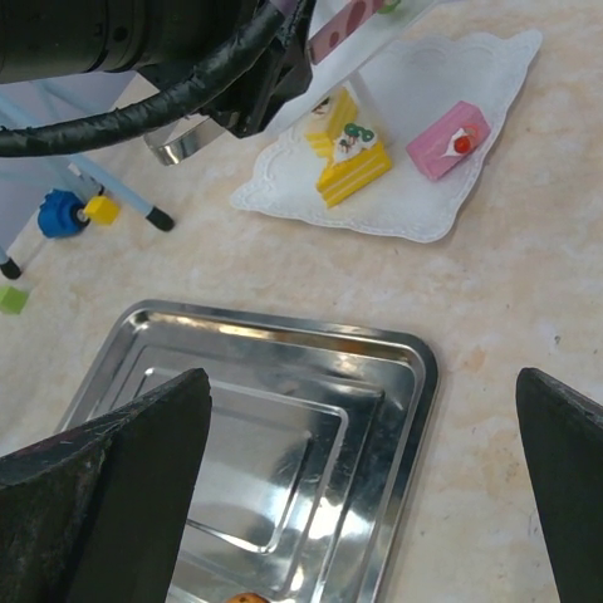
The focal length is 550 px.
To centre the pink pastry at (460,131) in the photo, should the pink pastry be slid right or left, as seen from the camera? Left
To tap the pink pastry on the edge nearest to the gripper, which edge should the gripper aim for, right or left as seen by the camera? Left
